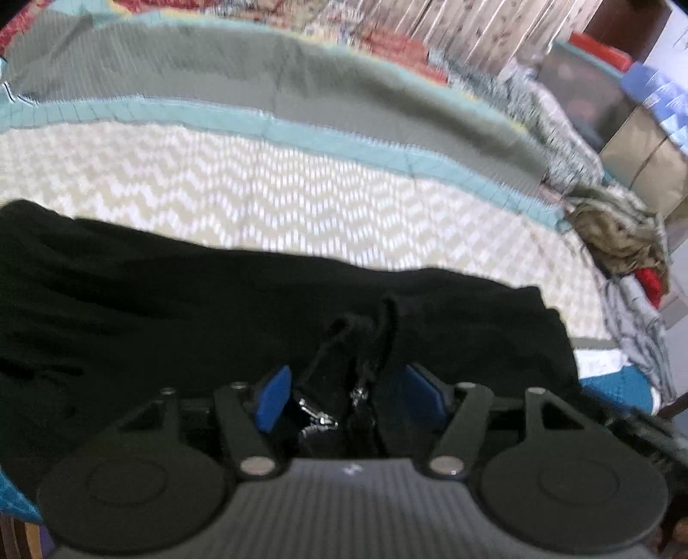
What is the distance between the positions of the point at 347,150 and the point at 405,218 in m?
0.149

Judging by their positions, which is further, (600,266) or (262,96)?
(600,266)

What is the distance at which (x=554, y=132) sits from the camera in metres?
0.788

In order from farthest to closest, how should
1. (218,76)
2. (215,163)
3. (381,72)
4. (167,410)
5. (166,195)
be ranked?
(381,72) > (218,76) > (215,163) > (166,195) > (167,410)

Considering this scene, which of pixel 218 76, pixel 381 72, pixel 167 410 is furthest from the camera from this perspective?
pixel 381 72

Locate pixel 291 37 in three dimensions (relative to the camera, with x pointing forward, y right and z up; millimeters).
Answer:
(458, -117, 495)

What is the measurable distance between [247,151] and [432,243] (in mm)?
251

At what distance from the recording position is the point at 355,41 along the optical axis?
2.140ft

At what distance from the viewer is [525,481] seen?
0.167 feet

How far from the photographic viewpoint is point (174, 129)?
32.9 centimetres

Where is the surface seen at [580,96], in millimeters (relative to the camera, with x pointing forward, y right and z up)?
(814, 871, 765)

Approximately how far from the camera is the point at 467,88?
727mm

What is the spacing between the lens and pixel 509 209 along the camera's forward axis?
52.4 cm

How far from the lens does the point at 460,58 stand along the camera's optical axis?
1084 mm

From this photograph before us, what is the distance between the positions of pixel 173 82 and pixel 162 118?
0.145 m

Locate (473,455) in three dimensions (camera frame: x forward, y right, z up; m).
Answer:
(0.061, 0.027, -0.035)

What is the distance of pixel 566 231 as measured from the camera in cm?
58.1

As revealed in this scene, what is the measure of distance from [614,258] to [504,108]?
631 mm

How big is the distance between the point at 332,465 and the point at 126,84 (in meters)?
0.635

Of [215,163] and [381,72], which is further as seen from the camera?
[381,72]

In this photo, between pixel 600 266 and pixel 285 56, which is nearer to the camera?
pixel 285 56

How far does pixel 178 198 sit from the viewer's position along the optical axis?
0.265 m

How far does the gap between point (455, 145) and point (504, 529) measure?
69.0 cm
